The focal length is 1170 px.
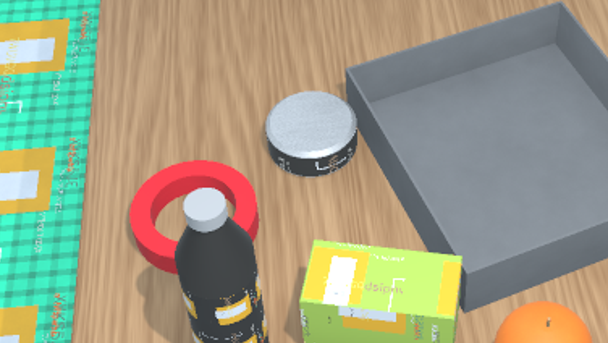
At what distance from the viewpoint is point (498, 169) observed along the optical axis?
42.60 inches

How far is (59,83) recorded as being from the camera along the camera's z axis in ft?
7.155

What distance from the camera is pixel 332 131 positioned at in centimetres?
108.2

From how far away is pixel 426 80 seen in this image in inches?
45.39

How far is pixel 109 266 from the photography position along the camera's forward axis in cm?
104.3

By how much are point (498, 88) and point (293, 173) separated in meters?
0.227

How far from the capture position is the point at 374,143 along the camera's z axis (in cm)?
108.8

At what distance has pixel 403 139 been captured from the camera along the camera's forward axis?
43.81 inches

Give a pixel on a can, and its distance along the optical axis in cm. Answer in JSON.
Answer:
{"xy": [311, 133], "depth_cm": 108.2}

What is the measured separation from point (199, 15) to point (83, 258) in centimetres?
32.3

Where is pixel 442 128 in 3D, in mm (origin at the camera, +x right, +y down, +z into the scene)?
(133, -41, 1119)

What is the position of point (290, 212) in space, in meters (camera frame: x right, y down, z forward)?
(-0.012, 0.037, 1.068)

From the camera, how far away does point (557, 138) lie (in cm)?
110.2
